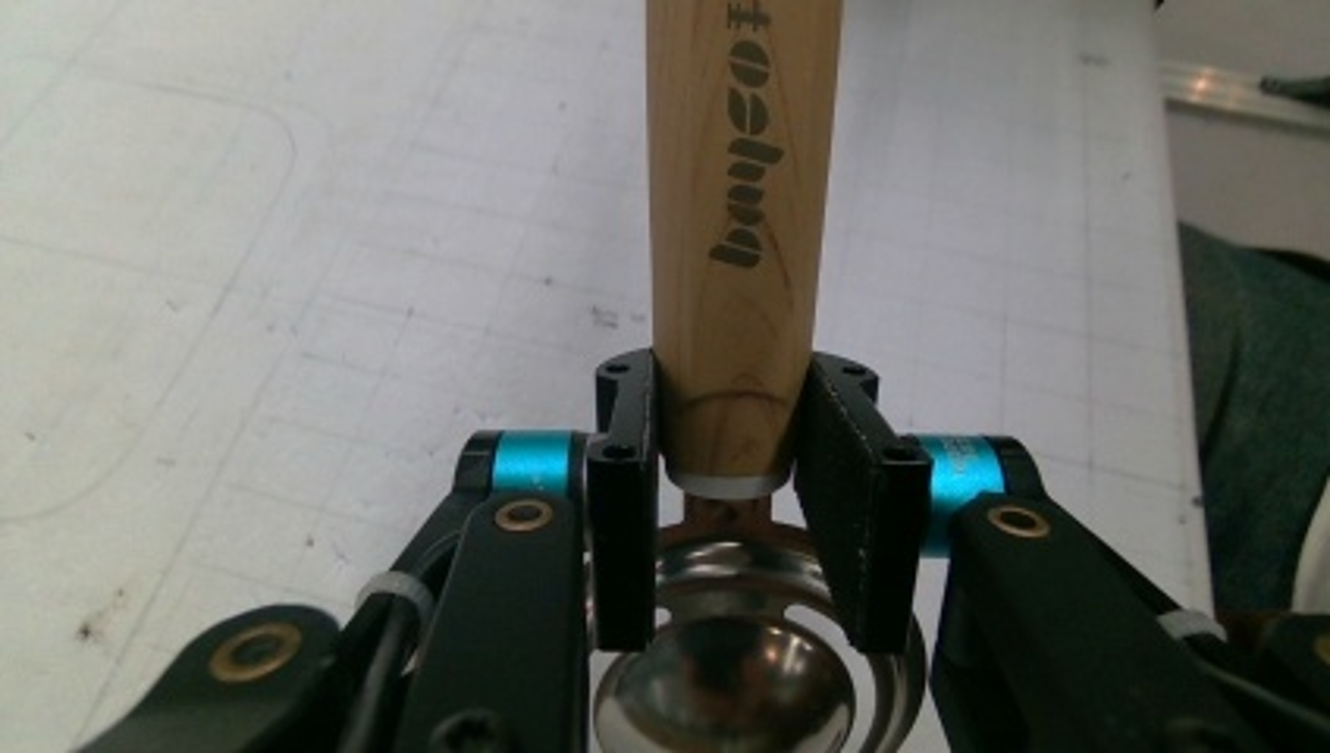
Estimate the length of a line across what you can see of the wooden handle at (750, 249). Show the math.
Physical size ≈ 2.0 cm
Edges: (654, 249), (817, 249)
Size in the image = 817 - 654 = 163 px
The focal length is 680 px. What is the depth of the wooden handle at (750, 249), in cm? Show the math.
Distance = focal length × physical size / size in the image = 680 × 2.0 / 163 = 8.3 cm
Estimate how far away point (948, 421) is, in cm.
18.4
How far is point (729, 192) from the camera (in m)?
0.080
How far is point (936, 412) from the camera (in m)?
0.185
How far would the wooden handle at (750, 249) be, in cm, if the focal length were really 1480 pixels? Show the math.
Distance = focal length × physical size / size in the image = 1480 × 2.0 / 163 = 18.2 cm
